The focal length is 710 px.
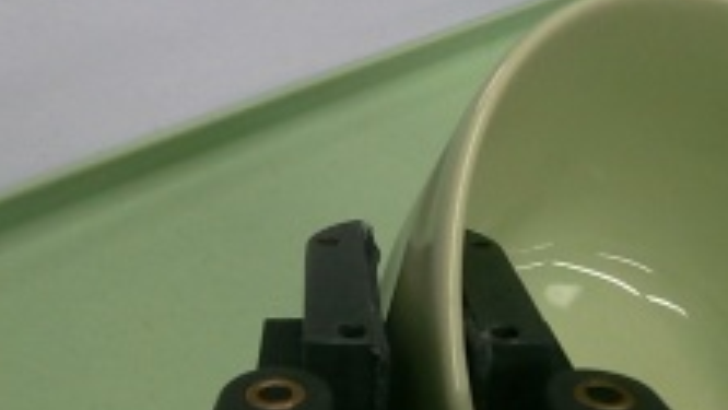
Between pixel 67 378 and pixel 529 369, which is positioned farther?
pixel 67 378

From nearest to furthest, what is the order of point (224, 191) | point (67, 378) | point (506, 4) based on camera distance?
point (67, 378), point (224, 191), point (506, 4)

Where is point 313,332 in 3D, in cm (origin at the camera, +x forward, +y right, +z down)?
(7.7, -0.6, 1.4)

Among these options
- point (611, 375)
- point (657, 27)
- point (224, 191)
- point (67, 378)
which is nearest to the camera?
point (611, 375)

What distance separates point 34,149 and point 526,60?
139mm

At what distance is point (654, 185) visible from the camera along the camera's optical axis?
160mm

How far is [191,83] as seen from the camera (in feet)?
0.722

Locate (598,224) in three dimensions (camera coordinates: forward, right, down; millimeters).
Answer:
(164, 53, 5)

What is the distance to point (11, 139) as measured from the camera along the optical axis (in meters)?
0.186

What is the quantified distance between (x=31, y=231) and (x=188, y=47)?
0.279 feet

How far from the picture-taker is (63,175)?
173 millimetres

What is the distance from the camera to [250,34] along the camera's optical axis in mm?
241

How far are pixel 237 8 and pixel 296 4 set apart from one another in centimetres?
2.3

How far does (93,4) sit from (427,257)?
18.3 cm

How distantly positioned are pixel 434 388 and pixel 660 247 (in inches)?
4.28

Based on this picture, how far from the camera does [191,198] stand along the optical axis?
19.3 centimetres

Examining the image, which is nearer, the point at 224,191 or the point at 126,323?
the point at 126,323

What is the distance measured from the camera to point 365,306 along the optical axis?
0.270ft

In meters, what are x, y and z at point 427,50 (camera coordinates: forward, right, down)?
(0.255, 0.022, -0.054)

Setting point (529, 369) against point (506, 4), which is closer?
point (529, 369)

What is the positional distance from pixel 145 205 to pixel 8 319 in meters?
0.046

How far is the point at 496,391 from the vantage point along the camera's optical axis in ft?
0.245

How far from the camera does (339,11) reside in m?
0.265
